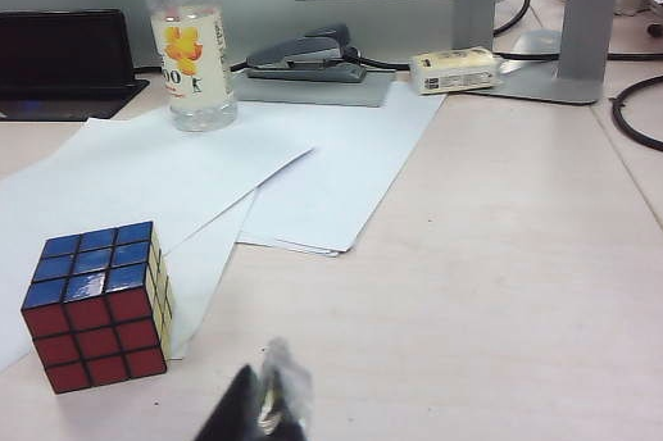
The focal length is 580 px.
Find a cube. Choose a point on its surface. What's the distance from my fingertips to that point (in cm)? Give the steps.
Where the fingertips would meet: at (258, 375), depth ≈ 9.6 cm
Cube: at (98, 304), depth ≈ 27.8 cm
Ahead = object depth - fingertip depth = 27.8 - 9.6 = 18.2 cm
Right of the fingertips ≈ -9.3 cm
Down from the fingertips ≈ 3.7 cm
Total distance = sqrt(ahead^2 + right^2 + down^2) = sqrt(18.2^2 + (-9.3)^2 + 3.7^2) = 20.8 cm
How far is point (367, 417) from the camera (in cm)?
27.1
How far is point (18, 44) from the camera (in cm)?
70.4
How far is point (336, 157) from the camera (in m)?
0.494
